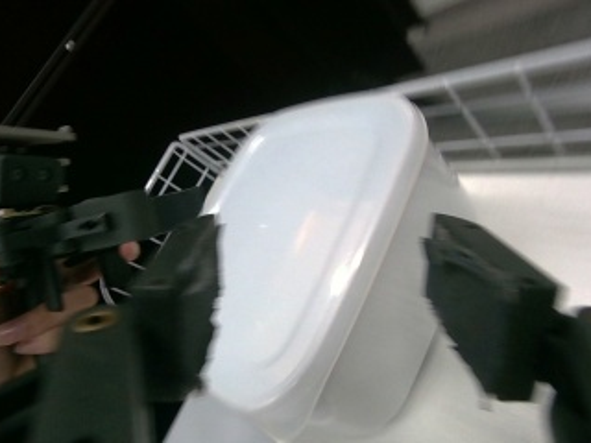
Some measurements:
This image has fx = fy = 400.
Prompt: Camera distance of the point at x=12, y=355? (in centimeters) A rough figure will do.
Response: about 22 centimeters

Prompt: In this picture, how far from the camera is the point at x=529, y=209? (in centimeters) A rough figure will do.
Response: about 36 centimeters

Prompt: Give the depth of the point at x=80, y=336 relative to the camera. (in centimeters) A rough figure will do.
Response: about 6 centimeters

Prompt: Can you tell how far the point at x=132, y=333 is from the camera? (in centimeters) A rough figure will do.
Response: about 7 centimeters

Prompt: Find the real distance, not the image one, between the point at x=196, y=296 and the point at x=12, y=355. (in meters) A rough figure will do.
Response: about 0.20 meters

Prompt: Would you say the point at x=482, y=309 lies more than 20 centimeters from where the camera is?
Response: no

